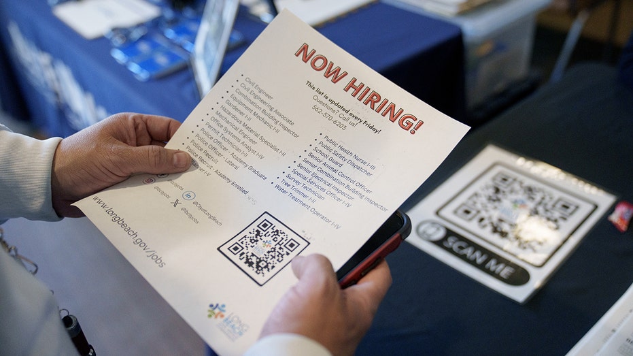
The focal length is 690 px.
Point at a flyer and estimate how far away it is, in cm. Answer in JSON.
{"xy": [506, 220], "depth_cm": 95.3}
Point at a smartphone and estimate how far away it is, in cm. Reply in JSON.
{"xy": [375, 249], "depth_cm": 74.2}
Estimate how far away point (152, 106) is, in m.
1.20
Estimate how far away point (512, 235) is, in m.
0.93
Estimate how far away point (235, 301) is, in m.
0.69
